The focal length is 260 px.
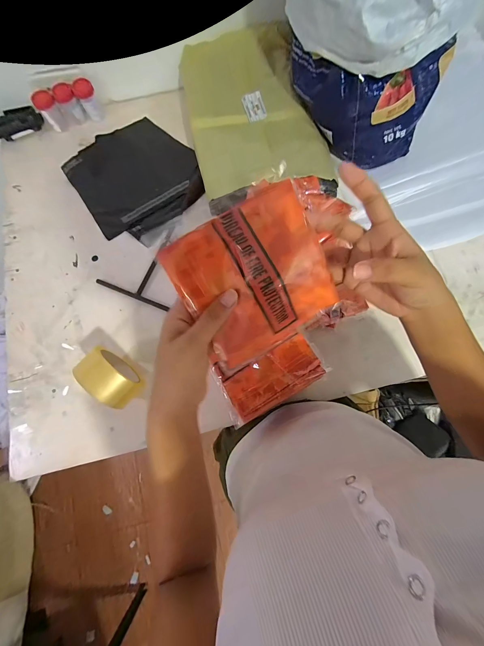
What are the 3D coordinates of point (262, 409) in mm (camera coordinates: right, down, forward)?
(25, 107, 325)

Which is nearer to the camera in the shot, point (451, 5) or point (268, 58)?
point (451, 5)

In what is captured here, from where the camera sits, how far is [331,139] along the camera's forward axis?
547mm

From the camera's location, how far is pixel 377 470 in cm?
21.0

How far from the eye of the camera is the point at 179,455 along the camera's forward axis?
0.797ft

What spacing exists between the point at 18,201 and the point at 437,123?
1198 mm

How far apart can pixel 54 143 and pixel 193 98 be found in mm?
348

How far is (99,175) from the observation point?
59.3 centimetres

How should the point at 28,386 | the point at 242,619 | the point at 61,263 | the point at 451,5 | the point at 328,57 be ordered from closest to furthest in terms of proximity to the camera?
the point at 242,619 < the point at 451,5 < the point at 328,57 < the point at 28,386 < the point at 61,263

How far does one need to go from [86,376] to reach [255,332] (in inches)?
11.47

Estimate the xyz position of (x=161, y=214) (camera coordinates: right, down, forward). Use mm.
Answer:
(-174, -233, 564)

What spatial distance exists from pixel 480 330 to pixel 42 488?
66.71 inches

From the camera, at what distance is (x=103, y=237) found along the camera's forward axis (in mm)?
558

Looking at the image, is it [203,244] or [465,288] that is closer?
[203,244]

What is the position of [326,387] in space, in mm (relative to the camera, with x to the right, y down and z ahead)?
(155, 119, 483)

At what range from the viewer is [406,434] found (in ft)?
2.776

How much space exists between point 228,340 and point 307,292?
0.273ft

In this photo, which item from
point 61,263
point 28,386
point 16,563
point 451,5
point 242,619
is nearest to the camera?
point 242,619

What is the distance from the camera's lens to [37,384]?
0.476m

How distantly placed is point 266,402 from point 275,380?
3.0 cm

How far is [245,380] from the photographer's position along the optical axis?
13.35 inches

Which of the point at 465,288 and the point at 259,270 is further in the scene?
the point at 465,288

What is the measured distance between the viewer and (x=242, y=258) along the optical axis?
216 mm
